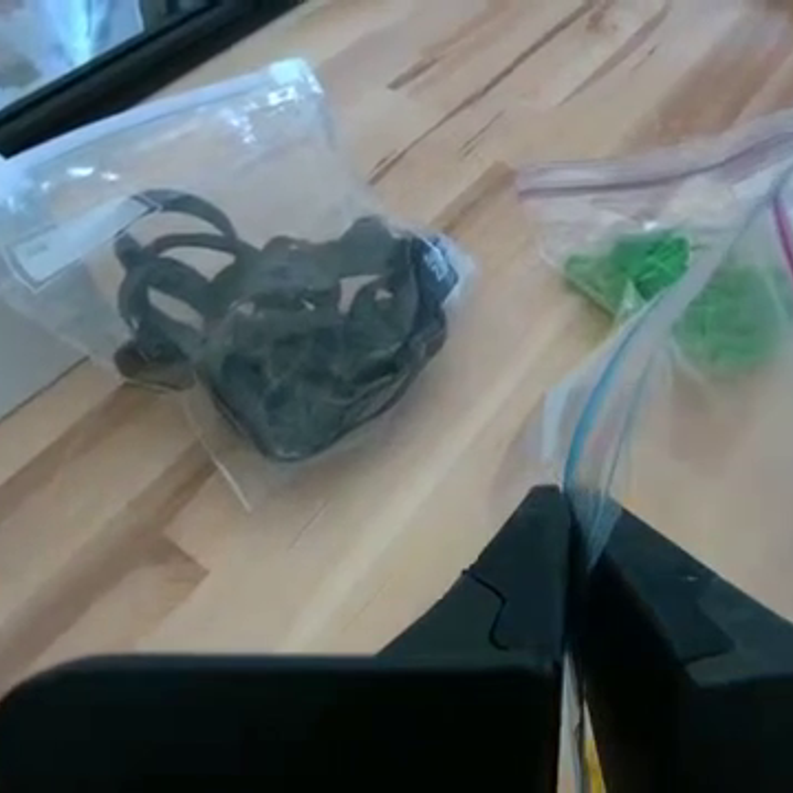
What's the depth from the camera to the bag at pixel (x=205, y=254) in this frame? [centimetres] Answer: About 26 centimetres
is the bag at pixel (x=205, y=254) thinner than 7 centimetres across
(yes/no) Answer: No
